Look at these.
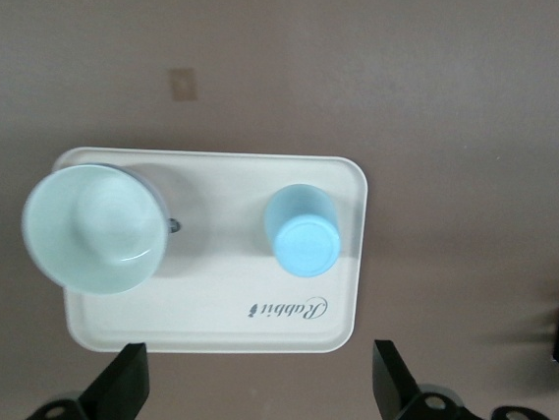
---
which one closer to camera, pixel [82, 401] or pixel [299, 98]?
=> Should be pixel [82, 401].
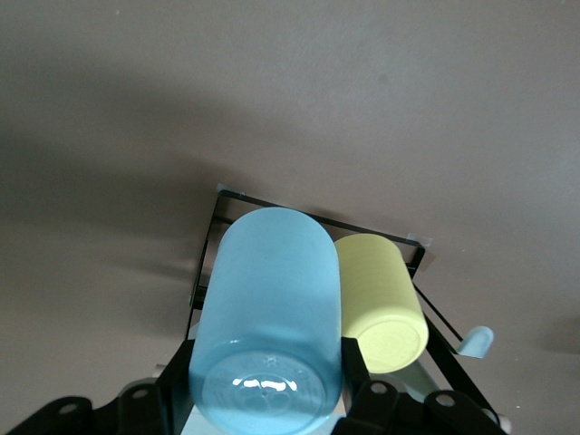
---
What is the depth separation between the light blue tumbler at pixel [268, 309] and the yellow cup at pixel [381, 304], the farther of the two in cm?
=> Looks like 9.2 cm.
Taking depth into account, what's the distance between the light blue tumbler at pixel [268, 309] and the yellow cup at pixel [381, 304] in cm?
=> 11.3 cm
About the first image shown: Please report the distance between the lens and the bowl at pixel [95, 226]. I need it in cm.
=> About 37.4 cm from the camera.
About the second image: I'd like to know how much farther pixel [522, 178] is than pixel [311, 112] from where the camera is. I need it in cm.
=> 5.9 cm behind.
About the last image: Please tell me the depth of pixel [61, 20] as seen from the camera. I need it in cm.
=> The camera is 26.8 cm from pixel [61, 20].
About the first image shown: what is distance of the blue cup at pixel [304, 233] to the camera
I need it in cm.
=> Its depth is about 30.4 cm.
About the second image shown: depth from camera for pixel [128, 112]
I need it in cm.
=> Estimated at 30.0 cm.
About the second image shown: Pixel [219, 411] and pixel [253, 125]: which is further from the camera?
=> That would be pixel [253, 125].
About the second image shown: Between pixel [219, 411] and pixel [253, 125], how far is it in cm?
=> Around 25.0 cm, point to point.
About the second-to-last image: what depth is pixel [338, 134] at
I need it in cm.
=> I'd say 37.9 cm.
